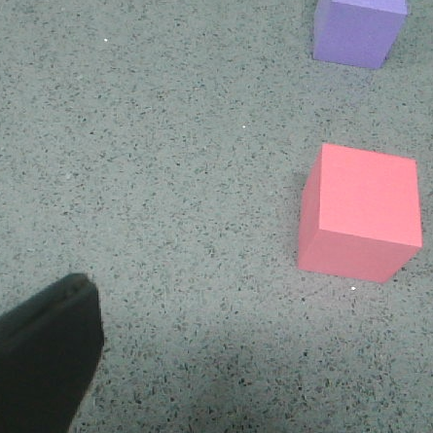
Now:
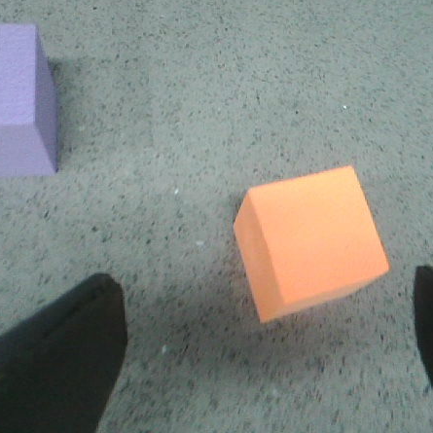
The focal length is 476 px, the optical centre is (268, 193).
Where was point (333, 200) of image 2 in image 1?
out of view
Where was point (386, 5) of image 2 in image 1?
out of view
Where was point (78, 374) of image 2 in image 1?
on the gripper
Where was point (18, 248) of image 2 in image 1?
[359, 104]
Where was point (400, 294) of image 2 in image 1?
out of view
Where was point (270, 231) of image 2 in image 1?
out of view
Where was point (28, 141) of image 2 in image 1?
[393, 30]
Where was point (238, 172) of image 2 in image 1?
out of view
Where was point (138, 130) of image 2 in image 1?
[428, 57]
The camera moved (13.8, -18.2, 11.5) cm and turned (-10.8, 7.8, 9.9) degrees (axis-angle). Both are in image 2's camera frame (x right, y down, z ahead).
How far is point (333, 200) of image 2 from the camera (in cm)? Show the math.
In image 1: out of view, so can't triangulate
Depth by eye ≈ 24.0 cm
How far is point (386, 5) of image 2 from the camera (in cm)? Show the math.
In image 1: out of view, so can't triangulate
Depth by eye ≈ 38.6 cm
